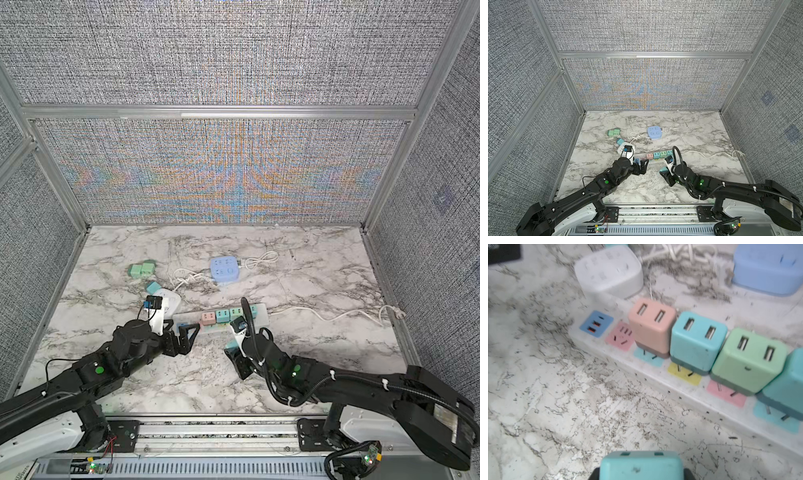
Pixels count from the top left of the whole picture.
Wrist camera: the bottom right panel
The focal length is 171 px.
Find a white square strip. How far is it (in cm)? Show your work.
Position in the image: (609, 269)
Endpoints: (581, 287), (640, 262)
Size in the image = sqrt((640 - 581)^2 + (287 - 262)^2) = 64 px
Actual size ≈ 10.2 cm
Distance = focal length * actual size / size in the image = 171 * 10.2 / 64 = 27.3 cm
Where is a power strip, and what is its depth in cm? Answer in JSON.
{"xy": [698, 404], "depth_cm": 16.7}
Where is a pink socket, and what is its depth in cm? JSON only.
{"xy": [619, 337], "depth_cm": 21.3}
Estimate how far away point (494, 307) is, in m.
0.328
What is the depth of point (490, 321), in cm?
31.0
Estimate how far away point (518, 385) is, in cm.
23.8
